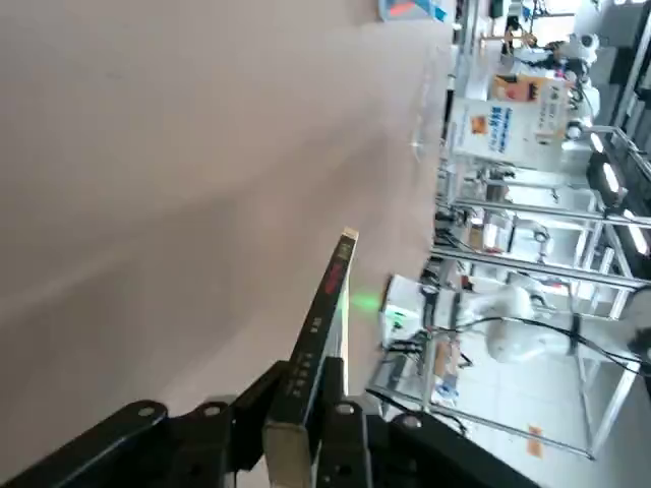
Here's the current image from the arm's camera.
Range to pixel (175, 336) in cm?
38.1

More than 20 cm between the camera and pixel (137, 18)?
Yep.

Is the distance from the camera to pixel (165, 351) smaller than the distance from the camera to pixel (379, 289)?
Yep.

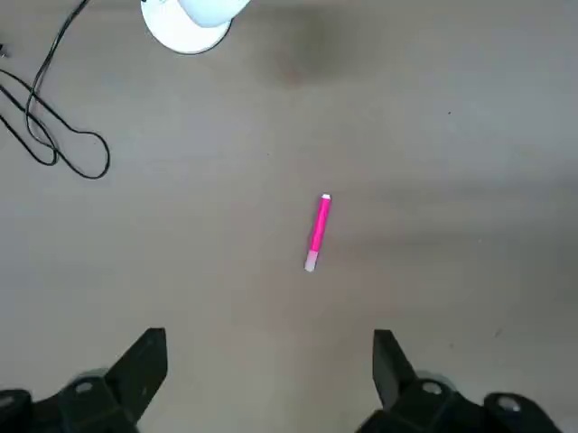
Range to pixel (286, 111) in cm?
56.1

More than 20 cm between the camera and pixel (424, 13)?
Yep.

Is the distance from the camera to pixel (448, 391) smaller than the distance from the camera to pixel (492, 210)?
Yep.

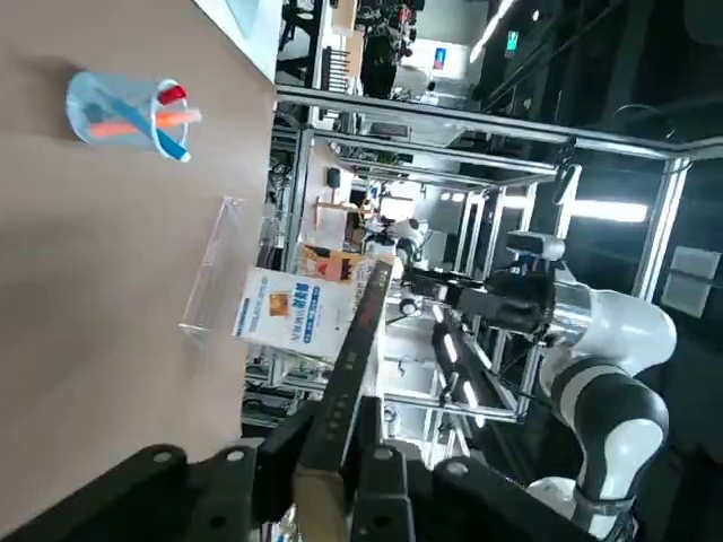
Range to pixel (242, 505) in cm?
8.2

More than 100 cm between the camera and pixel (69, 449)?
Nope.

Is the distance from the camera to pixel (66, 225) smaller than the distance from the camera to pixel (262, 194)?
Yep.

